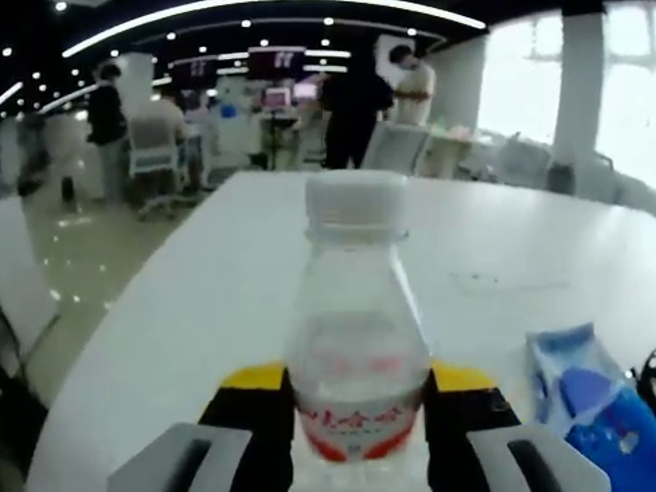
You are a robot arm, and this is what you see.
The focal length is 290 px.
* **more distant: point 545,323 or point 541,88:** point 541,88
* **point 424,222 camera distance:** 52 cm
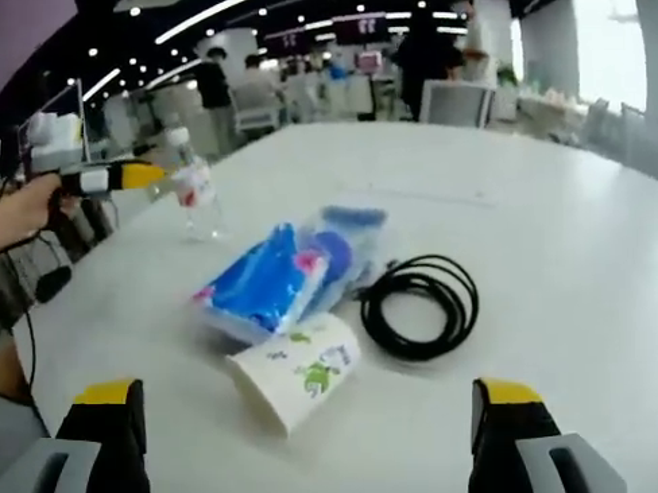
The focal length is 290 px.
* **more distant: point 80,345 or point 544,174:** point 544,174
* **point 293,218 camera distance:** 44 cm
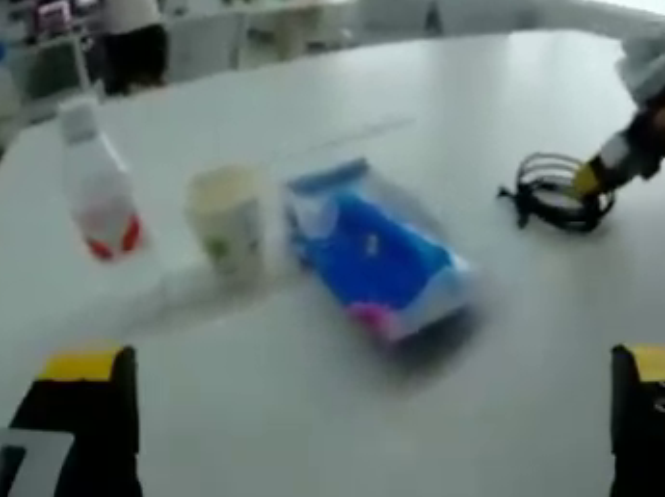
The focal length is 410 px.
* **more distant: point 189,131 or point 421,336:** point 189,131
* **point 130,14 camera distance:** 191 cm
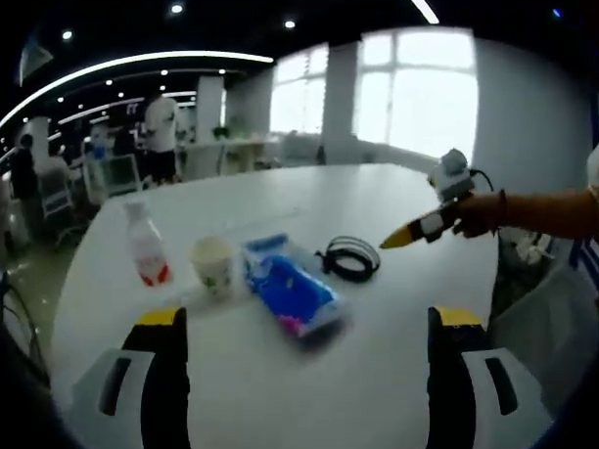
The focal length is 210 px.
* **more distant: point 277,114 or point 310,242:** point 277,114
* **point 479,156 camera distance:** 144 cm
